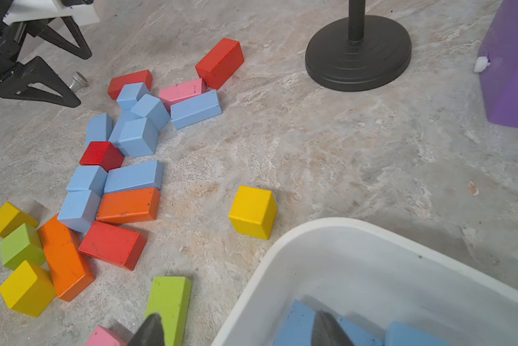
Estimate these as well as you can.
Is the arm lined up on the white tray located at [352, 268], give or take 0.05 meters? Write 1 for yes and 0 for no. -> 0
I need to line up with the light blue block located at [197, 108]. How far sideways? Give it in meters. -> Something like 0.052 meters left.
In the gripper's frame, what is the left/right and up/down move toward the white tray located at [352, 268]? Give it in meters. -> Move the gripper 0.080 meters right and 0.078 meters down.
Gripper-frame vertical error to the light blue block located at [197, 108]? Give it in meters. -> The gripper should go 0.036 meters down.
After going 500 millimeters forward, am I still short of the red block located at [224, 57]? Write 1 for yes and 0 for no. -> 0
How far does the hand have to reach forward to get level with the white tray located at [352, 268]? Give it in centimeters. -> About 9.8 centimeters, forward only.
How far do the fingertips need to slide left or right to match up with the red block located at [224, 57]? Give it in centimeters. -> My estimate is 2.0 centimeters left.
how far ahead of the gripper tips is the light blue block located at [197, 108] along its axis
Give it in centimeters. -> Still 29.1 centimeters.
